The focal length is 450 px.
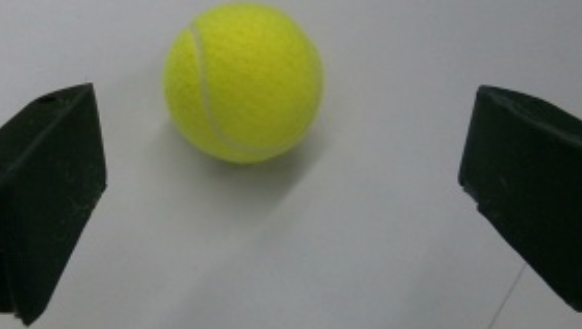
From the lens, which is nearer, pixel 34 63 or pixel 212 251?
pixel 212 251

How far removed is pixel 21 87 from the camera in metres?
0.209

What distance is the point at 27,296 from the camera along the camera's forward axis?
71 millimetres

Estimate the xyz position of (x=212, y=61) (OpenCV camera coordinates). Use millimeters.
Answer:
(-29, -38, 161)

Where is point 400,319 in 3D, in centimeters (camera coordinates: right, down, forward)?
(4.3, 6.2, 18.5)

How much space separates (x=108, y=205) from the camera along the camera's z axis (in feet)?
0.607

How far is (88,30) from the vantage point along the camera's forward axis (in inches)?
9.26

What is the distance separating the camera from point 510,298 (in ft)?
0.655

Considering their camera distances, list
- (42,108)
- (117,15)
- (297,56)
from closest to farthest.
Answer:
1. (42,108)
2. (297,56)
3. (117,15)

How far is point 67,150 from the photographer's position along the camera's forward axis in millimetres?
82

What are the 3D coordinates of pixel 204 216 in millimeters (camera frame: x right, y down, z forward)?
(-37, 22, 191)

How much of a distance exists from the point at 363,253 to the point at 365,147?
0.055 meters

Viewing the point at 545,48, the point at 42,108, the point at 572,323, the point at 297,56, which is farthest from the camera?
the point at 545,48

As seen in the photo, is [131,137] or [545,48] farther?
[545,48]

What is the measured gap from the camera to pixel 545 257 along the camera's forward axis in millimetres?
84

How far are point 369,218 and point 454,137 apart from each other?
0.071 metres

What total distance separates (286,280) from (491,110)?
114mm

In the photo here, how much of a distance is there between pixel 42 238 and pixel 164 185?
0.122 metres

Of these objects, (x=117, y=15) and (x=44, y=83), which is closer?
(x=44, y=83)

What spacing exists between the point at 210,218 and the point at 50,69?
11.6 centimetres

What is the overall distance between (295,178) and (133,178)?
0.238 feet

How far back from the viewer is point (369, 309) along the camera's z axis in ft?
0.606

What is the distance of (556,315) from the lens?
20.0 cm
